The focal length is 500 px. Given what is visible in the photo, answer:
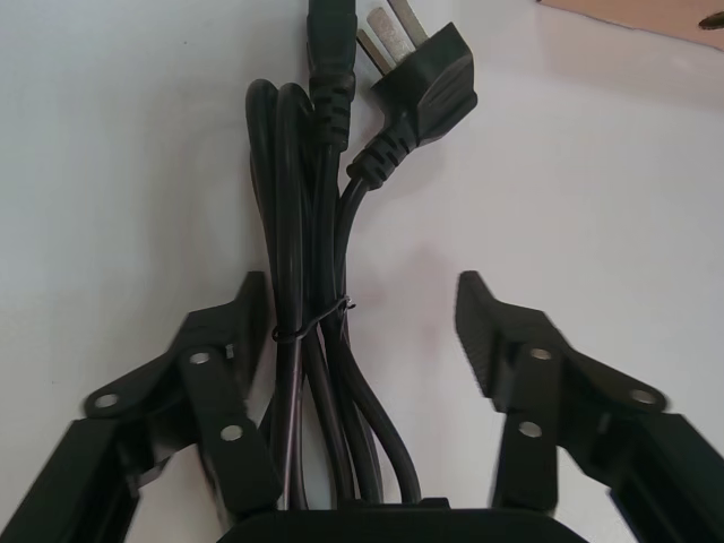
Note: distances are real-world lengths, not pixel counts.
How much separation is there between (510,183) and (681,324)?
0.104 metres

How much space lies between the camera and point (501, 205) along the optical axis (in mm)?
195

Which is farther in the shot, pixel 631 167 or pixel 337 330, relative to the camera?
pixel 631 167

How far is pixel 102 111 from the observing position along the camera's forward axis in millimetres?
153

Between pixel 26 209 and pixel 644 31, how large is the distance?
25.1 centimetres

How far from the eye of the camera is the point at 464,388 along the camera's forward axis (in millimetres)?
189

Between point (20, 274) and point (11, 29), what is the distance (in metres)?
0.075

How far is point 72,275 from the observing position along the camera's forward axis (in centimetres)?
14.9

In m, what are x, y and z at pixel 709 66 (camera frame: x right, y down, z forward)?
(0.157, -0.093, 0.231)

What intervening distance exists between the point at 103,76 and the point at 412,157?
108mm

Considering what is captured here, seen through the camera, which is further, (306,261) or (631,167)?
(631,167)

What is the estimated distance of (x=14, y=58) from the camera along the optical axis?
14.5 cm

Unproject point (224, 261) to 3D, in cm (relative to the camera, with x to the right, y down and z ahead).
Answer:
(-4.7, -0.3, 16.6)

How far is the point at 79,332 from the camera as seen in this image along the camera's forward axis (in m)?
0.149

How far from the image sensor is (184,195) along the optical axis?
6.37 inches

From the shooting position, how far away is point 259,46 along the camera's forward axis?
0.565ft

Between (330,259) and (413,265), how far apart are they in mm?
44

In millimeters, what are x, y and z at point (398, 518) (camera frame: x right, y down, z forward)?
(5, 35, 69)

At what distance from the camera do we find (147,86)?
0.158m

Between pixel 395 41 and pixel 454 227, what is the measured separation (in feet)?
0.225

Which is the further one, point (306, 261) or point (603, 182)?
point (603, 182)
